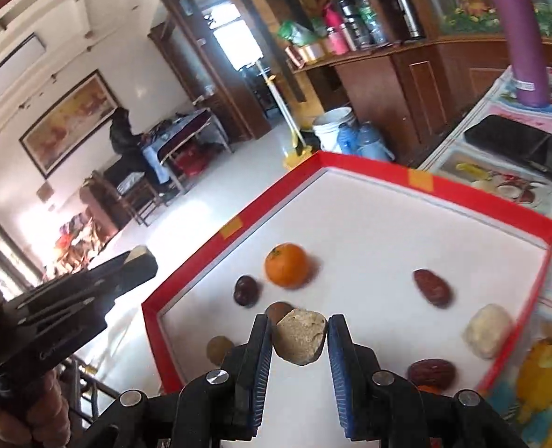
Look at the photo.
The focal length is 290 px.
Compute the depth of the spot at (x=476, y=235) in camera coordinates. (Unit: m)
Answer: about 0.176 m
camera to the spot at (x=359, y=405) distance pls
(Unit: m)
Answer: about 0.062 m
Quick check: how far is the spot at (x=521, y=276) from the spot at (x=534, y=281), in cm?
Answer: about 1.0 cm
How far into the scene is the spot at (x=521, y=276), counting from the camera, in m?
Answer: about 0.135 m
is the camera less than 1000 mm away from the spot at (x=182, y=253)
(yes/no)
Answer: no
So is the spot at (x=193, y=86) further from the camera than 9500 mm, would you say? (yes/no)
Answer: no
